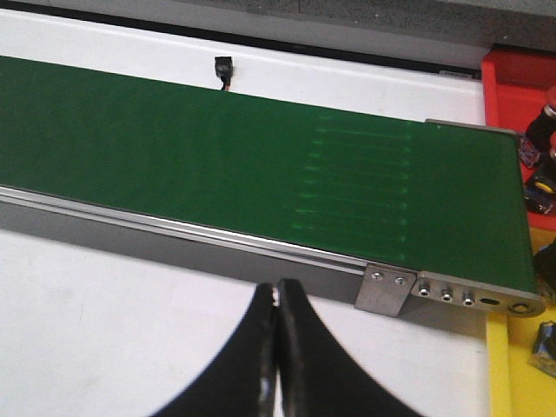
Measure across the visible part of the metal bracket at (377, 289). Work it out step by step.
Real span ~ 3.3 cm
Edge pixels: (360, 285), (407, 296)
Apparent span = sqrt((407 - 360)**2 + (296 - 285)**2) = 48 px
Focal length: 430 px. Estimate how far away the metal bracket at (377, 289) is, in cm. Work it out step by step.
Distance = focal length * real span / apparent span = 430 * 3.3 / 48 = 29.6 cm
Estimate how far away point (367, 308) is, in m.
0.335
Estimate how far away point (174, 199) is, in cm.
32.2
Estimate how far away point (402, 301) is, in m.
0.312
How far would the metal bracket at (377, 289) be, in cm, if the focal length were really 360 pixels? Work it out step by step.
Distance = focal length * real span / apparent span = 360 * 3.3 / 48 = 24.8 cm
